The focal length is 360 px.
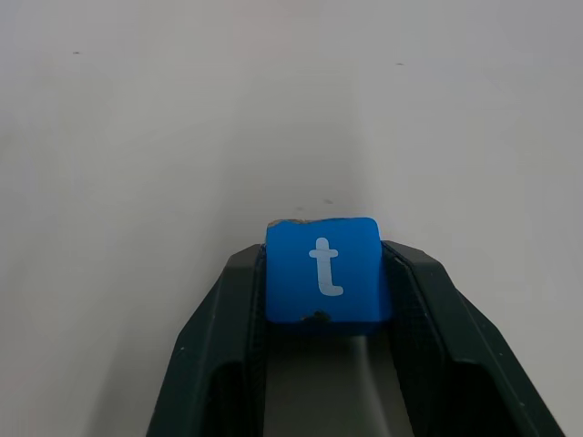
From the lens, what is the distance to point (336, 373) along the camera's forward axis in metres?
0.087

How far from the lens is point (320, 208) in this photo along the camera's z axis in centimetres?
11.3

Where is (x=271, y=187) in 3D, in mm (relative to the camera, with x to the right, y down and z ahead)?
(-5, -10, 118)

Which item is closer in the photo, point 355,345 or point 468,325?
point 468,325

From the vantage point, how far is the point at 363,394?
0.276 feet

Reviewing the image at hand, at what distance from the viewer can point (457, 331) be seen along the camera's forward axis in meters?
0.062

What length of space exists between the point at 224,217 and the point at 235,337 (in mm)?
55

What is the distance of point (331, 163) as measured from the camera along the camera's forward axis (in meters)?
0.124

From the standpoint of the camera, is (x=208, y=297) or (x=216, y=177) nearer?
(x=208, y=297)

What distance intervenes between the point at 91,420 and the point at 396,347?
69 mm

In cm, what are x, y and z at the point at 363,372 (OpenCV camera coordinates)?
(1.9, 3.8, 8.8)

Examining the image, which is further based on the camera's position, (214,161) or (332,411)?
(214,161)

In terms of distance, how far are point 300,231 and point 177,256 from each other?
0.037 meters

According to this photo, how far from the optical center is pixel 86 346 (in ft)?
0.287

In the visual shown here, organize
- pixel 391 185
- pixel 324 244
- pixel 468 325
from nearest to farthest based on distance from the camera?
1. pixel 468 325
2. pixel 324 244
3. pixel 391 185

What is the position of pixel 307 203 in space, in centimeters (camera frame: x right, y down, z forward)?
(0.6, -0.4, 11.4)

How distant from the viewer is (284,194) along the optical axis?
0.381 ft

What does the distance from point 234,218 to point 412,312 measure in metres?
0.060

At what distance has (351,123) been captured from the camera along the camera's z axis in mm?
136

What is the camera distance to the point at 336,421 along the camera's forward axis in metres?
0.080

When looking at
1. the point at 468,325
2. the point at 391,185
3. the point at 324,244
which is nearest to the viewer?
the point at 468,325

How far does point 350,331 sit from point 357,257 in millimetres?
18
